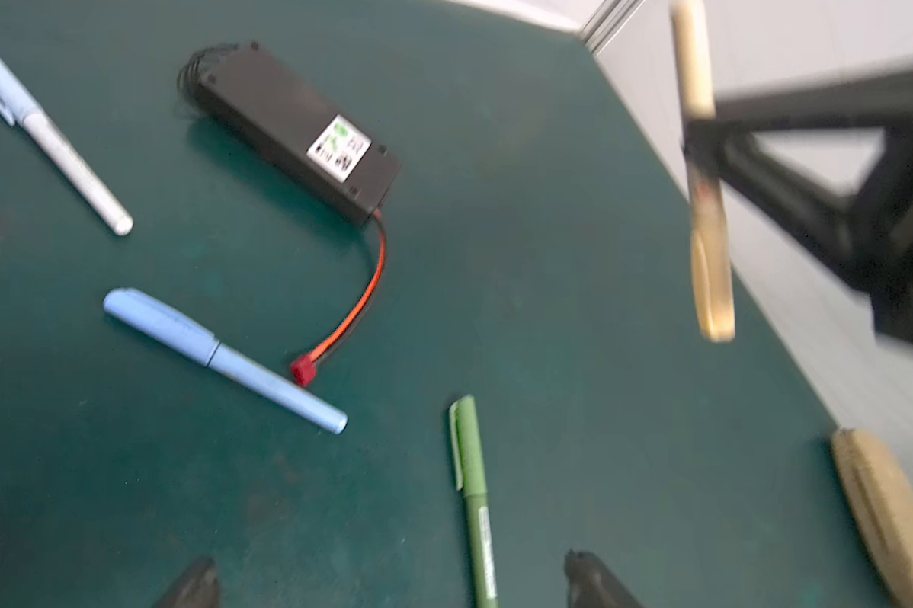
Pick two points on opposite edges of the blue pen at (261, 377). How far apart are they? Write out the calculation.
Physical size ≈ 13.8 cm
Edge pixels: (108, 293), (345, 423)
Size in pixels = sqrt((345 - 108)^2 + (423 - 293)^2) = 270 px
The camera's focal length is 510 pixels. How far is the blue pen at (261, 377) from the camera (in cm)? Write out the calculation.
Distance from the camera = focal length * physical size / size in pixels = 510 * 13.8 / 270 = 26.1 cm
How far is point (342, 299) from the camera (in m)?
0.337
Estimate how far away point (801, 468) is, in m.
0.486
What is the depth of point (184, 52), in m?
0.374
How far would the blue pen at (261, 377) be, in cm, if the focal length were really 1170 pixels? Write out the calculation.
Distance from the camera = focal length * physical size / size in pixels = 1170 * 13.8 / 270 = 59.8 cm
